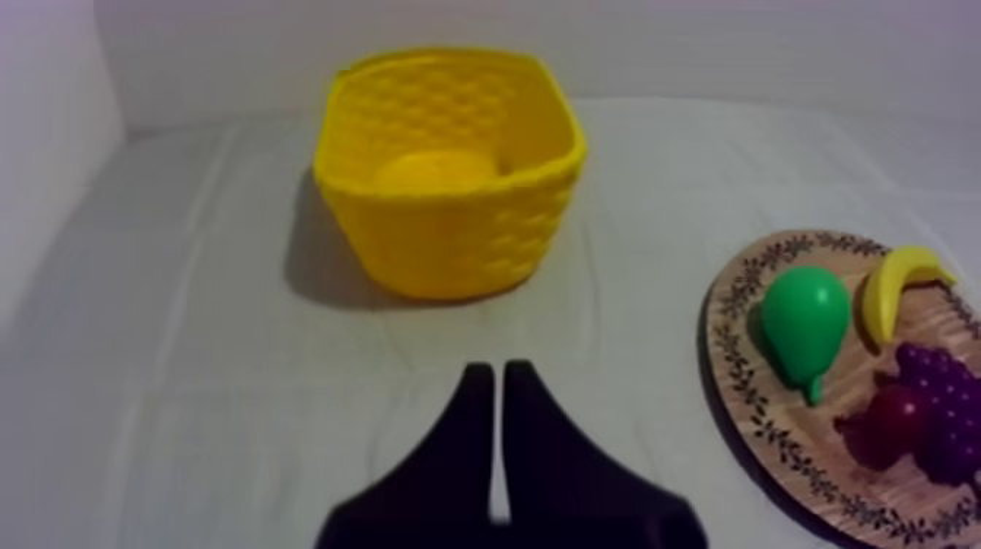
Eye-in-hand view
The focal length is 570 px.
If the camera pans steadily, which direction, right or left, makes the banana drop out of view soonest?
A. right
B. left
B
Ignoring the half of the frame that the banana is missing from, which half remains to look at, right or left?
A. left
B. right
B
